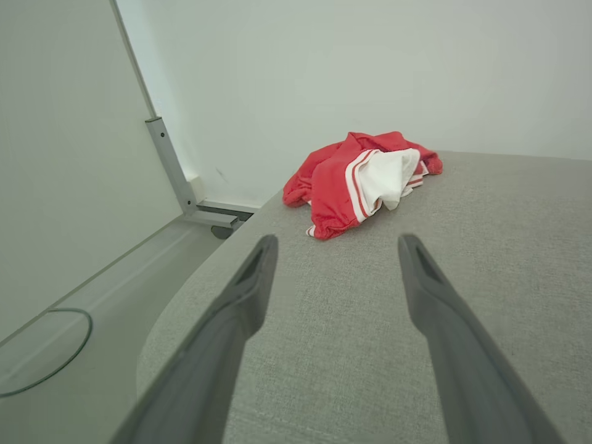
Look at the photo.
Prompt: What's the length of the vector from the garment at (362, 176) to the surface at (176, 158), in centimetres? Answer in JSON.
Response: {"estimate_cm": 73.0}

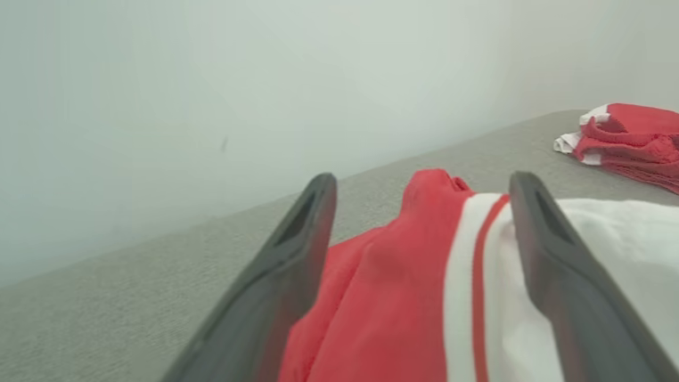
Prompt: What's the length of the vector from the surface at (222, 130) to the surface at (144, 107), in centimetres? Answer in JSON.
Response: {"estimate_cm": 7.8}

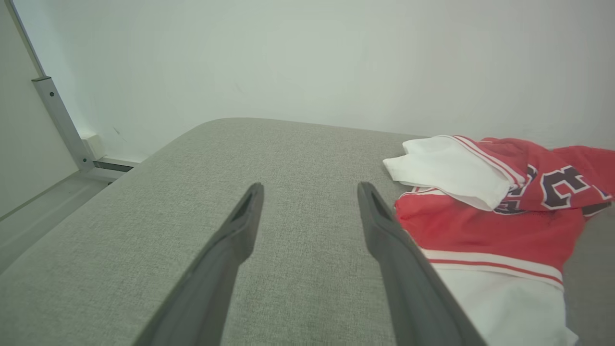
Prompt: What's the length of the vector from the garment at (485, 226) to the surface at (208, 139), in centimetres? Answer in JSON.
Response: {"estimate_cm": 40.8}

